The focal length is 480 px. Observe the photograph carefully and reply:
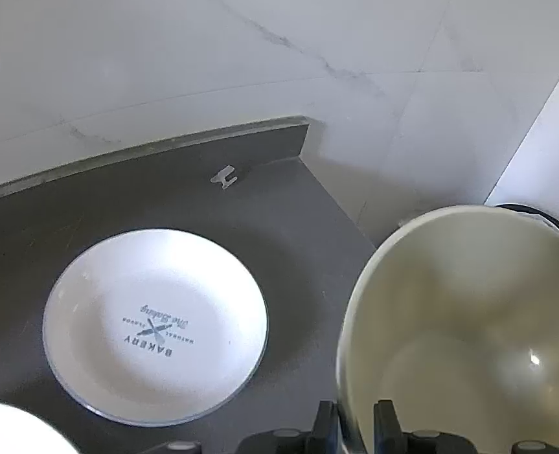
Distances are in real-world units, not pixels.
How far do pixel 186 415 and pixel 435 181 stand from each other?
2.185 ft

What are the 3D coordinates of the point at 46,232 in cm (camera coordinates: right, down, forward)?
(-23.0, -0.2, 43.6)

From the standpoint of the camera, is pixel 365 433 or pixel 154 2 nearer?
pixel 365 433

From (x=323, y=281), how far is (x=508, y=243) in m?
0.266

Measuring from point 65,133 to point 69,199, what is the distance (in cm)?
6.6

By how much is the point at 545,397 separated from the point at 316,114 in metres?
0.439

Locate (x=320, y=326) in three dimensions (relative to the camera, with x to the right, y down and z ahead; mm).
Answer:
(36, 87, 417)

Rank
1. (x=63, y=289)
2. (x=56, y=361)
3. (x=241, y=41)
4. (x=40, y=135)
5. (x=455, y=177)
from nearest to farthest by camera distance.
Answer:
(x=56, y=361) < (x=63, y=289) < (x=40, y=135) < (x=241, y=41) < (x=455, y=177)

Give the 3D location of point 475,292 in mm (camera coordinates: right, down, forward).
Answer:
(89, 29, 206)

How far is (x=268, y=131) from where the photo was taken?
20.68 inches

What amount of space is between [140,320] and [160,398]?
73mm

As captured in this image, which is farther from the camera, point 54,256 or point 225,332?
point 54,256

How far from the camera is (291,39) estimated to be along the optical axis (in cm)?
46.8

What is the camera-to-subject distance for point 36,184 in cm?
41.3

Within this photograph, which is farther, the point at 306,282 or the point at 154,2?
the point at 306,282

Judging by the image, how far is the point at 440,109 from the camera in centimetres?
68.1

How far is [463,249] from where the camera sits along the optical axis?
0.198 meters

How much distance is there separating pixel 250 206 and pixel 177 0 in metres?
0.224

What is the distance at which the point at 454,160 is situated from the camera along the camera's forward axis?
0.813 metres

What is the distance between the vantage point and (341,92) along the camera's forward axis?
0.560 meters

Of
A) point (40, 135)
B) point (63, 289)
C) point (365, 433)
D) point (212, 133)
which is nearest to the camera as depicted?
point (365, 433)

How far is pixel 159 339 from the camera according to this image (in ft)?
1.224

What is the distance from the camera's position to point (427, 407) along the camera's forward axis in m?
0.190
